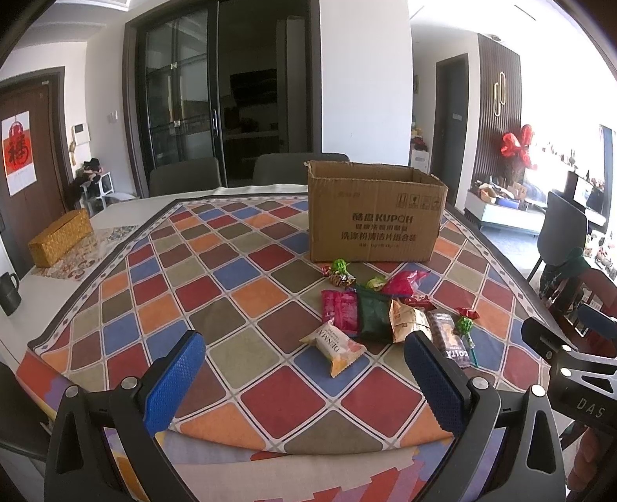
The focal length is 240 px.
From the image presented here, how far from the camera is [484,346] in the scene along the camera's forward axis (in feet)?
0.80

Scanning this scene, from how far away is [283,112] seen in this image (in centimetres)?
155.9

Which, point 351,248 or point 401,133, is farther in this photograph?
point 401,133

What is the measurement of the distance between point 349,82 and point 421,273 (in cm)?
139.9

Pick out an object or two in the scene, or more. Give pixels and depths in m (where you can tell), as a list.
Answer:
- woven yellow box (60, 237)
- dark green packet (373, 317): 0.287 m
- open cardboard box (376, 216): 0.367 m
- black mug (7, 293)
- white-orange packet (334, 345): 0.243 m
- pink packet (341, 313): 0.299 m

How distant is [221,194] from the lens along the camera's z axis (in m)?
0.79

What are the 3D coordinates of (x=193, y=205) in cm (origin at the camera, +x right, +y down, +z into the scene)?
(-37.3, -15.3, 71.6)

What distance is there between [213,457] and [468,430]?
0.728 ft

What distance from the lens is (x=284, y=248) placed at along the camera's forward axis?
0.46 meters

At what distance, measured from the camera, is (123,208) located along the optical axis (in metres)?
0.78

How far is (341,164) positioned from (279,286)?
0.27 metres

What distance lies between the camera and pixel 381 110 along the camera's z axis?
1309mm

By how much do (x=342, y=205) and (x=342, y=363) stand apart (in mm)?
223

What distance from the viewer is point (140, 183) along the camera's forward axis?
1.60 metres

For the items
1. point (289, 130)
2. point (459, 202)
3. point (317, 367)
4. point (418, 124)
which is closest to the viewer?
point (317, 367)

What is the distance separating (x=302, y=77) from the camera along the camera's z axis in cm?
133.0

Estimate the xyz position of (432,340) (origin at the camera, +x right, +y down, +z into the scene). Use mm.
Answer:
(154, 108, 255)

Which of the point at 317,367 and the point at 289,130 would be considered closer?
the point at 317,367
